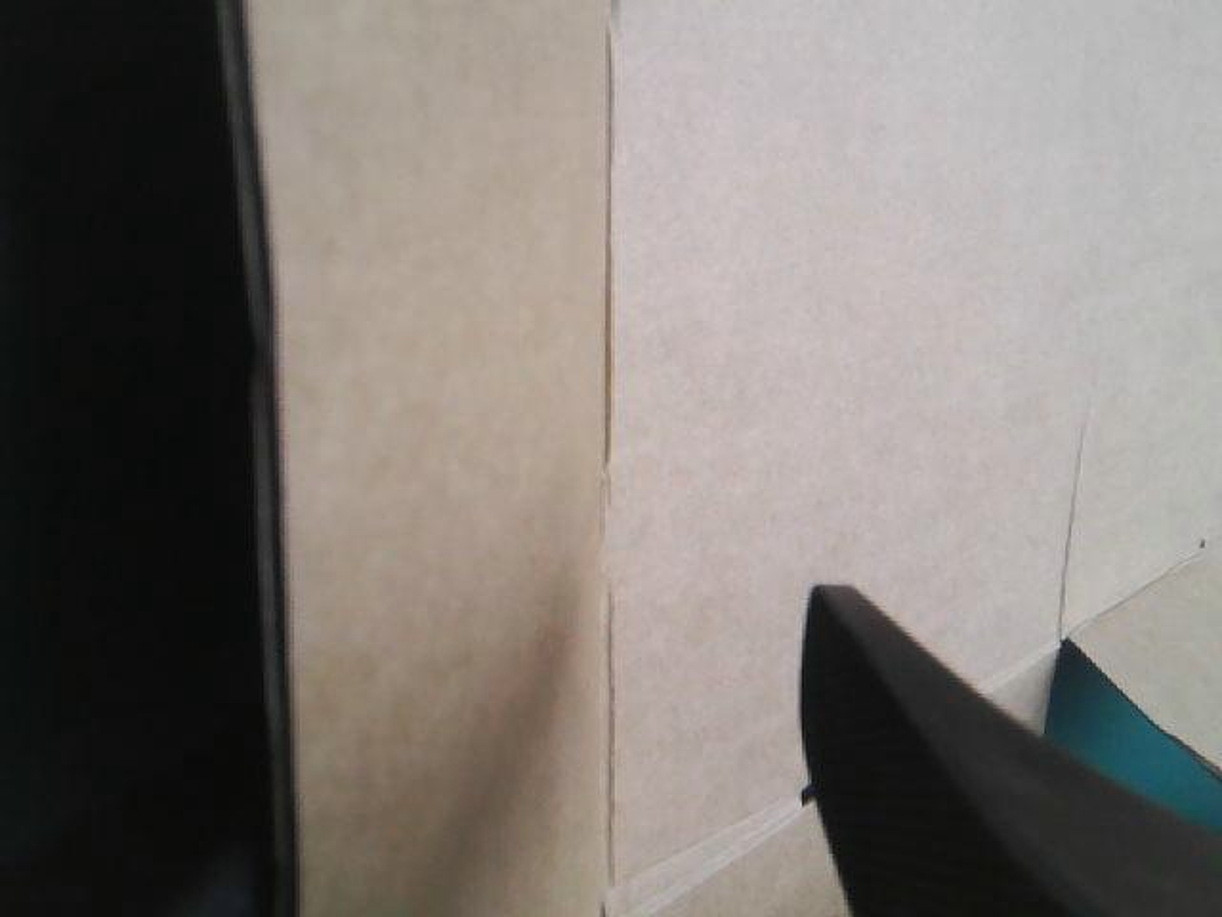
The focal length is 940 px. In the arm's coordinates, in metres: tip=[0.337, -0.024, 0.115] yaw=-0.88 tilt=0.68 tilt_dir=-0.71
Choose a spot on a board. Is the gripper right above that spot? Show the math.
Board: at (841, 287)
Where the gripper would land: (435, 552)
Gap right in the image ≈ 0.101 m
Gap up in the image ≈ 0.034 m
Image right, in the arm's axes = (cos(yaw), sin(yaw)) = (cos(-0.88), sin(-0.88)) = (0.637, -0.771)
Image up, in the arm's axes = (-sin(yaw), cos(yaw)) = (0.771, 0.637)
Move = gap right * image right + gap up * image up = 0.101 * (0.637, -0.771) + 0.034 * (0.771, 0.637) = (0.091, -0.056) m
Target = tip + move = (0.337, -0.024) + (0.091, -0.056) = (0.428, -0.080) m
Length of the move = sqrt(0.091^2 + (-0.056)^2) = 0.107 m
Lined up (within 0.02 m)? 0.107 >= 0.02, so no
